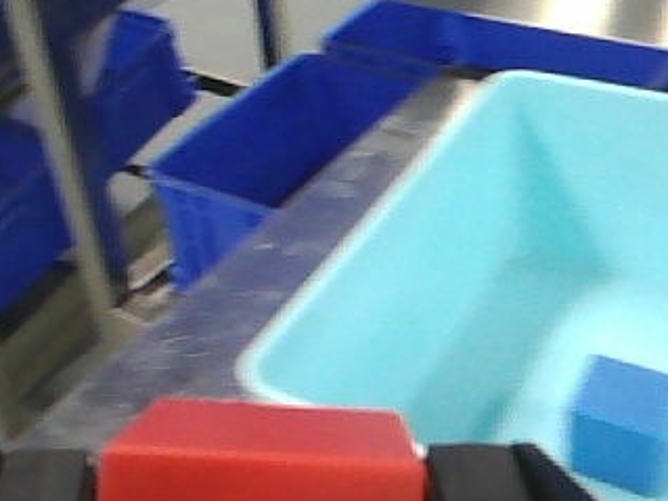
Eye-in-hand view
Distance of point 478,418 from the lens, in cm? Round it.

~43 cm

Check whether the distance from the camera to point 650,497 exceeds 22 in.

No

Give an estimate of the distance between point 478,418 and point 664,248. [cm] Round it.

~12 cm

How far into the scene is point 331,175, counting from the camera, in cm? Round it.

~61 cm

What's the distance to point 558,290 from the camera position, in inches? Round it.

~20 in

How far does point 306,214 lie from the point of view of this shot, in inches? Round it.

~22 in

